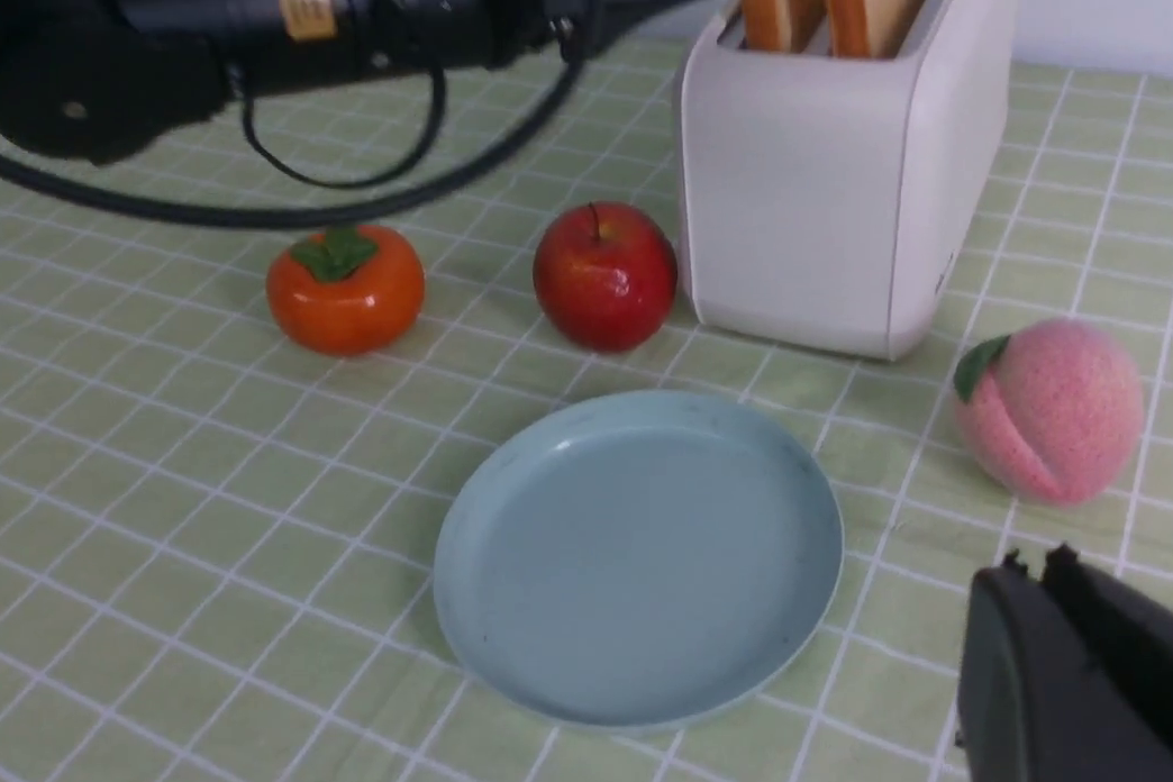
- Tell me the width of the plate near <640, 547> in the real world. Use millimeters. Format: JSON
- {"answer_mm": 185}
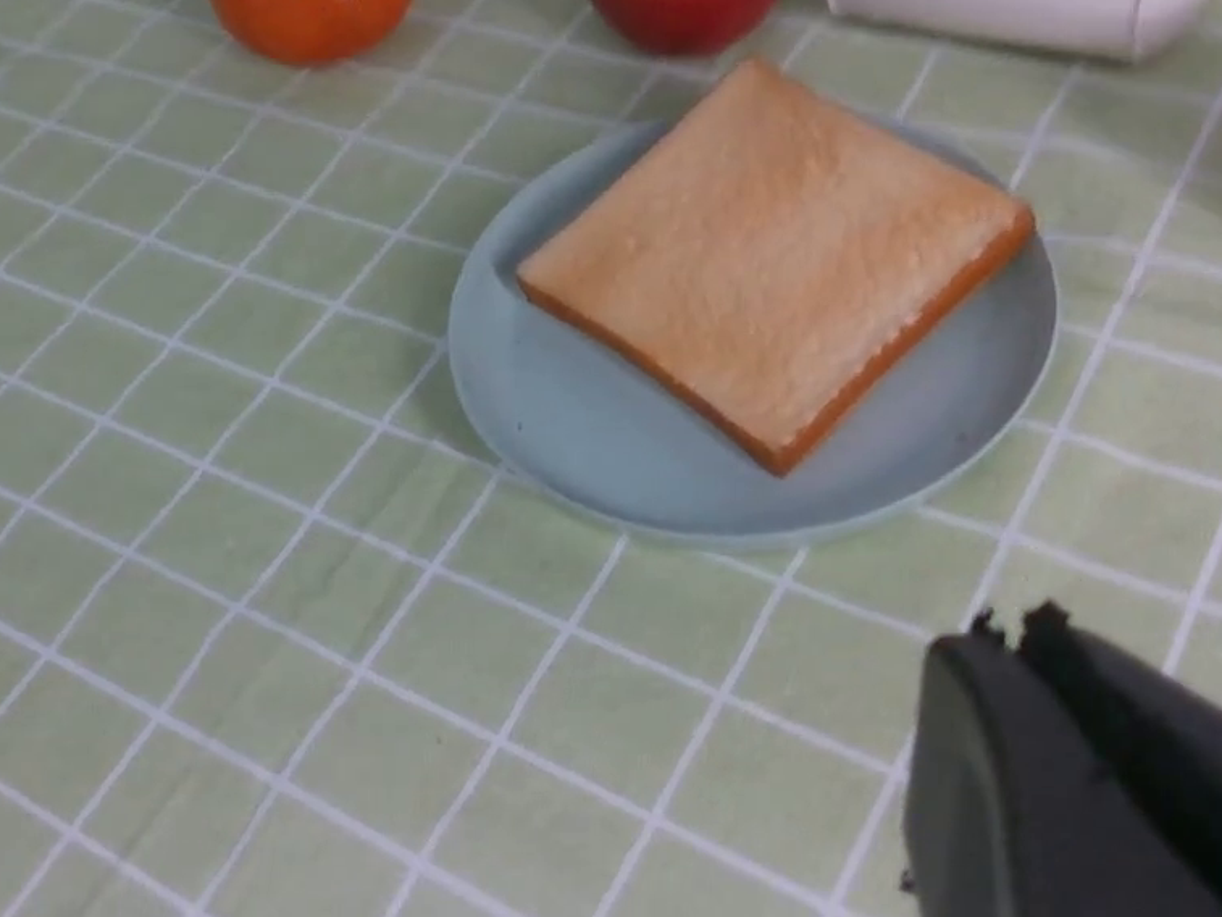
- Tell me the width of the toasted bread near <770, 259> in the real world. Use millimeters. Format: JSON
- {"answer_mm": 110}
